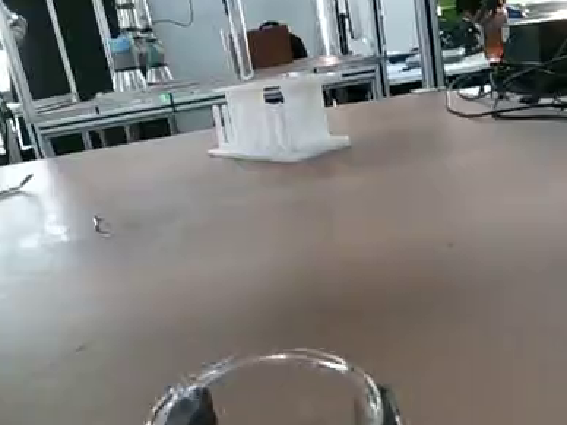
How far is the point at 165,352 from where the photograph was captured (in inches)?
11.18

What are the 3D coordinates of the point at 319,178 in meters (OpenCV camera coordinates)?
(0.040, -0.036, 0.618)

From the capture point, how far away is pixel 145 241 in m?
0.495

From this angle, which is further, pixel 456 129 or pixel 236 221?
pixel 456 129

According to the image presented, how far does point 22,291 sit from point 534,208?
37.7cm

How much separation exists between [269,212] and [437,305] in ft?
0.867

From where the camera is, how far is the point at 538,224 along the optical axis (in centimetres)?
36.7

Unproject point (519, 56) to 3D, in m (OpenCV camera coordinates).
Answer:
(0.425, -0.281, 0.994)

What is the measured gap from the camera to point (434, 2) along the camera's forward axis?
1.186 meters

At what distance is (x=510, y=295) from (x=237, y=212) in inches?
12.37

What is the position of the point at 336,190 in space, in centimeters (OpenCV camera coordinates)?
(5.3, -2.2, 56.0)

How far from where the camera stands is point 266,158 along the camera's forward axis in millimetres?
745

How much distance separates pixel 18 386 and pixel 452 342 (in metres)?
0.207

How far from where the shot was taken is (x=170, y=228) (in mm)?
526

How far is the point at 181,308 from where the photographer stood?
335mm

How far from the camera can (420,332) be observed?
10.14 inches

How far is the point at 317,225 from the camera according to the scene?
45.3 cm

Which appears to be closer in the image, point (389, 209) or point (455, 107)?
point (389, 209)

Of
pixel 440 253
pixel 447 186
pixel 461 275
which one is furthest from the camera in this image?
pixel 447 186

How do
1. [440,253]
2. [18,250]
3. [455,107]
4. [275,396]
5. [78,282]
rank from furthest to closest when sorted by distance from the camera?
[455,107]
[18,250]
[78,282]
[440,253]
[275,396]

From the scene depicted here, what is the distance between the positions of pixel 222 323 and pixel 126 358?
0.170 ft

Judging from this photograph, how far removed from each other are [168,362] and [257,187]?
1.221 feet
